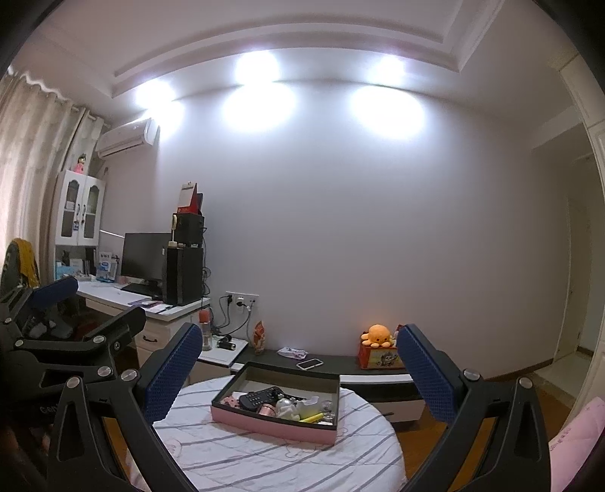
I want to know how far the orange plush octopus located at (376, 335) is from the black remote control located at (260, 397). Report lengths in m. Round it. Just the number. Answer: 1.0
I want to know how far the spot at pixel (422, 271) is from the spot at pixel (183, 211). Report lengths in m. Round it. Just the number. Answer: 1.7
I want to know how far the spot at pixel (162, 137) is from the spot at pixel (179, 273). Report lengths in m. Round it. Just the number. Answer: 1.4
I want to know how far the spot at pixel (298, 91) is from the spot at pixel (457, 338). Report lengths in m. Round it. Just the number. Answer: 2.4
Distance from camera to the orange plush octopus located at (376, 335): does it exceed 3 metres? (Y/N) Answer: N.
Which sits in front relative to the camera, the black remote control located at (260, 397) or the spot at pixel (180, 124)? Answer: black remote control located at (260, 397)
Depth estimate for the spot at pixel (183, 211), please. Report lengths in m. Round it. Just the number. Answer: 1.4
